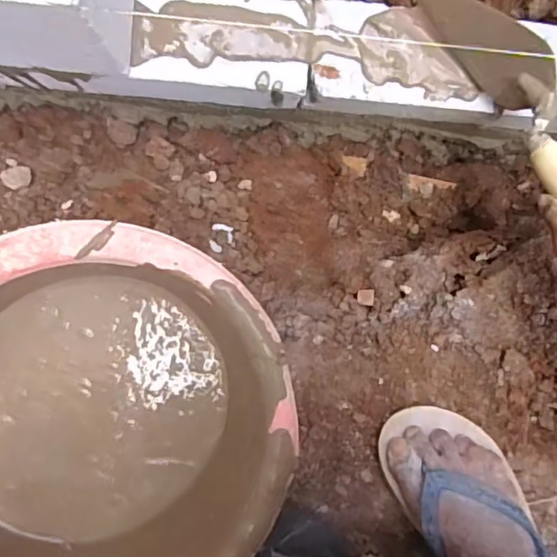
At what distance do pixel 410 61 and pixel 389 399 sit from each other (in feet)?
1.119

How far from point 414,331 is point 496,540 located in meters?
0.205

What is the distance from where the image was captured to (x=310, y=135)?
71.6 centimetres

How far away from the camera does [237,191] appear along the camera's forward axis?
2.359ft

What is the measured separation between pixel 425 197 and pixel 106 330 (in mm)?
445

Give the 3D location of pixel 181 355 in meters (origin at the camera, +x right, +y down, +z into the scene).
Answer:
(-0.076, 0.059, 0.475)

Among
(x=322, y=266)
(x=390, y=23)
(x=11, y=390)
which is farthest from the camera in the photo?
(x=322, y=266)

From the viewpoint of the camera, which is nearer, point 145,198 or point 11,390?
point 11,390

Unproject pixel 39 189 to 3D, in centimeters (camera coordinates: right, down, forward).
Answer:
(-27.7, -10.7, 68.9)

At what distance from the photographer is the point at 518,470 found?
22.22 inches

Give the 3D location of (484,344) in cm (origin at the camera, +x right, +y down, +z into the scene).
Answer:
(21.1, 6.5, 59.2)

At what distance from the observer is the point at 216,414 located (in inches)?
18.97

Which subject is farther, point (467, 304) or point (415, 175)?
point (415, 175)

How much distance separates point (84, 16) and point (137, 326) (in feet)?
0.757

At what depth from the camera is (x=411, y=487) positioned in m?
0.543

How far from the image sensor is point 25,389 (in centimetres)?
47.2

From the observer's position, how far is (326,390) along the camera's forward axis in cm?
59.8

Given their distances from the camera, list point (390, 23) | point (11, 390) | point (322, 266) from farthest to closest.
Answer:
1. point (322, 266)
2. point (390, 23)
3. point (11, 390)

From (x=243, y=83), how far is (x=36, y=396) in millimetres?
336

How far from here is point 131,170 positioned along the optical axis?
0.692 metres

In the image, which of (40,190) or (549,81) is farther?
(40,190)

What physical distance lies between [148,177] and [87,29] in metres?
0.304

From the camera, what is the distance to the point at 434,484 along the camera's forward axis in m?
0.535
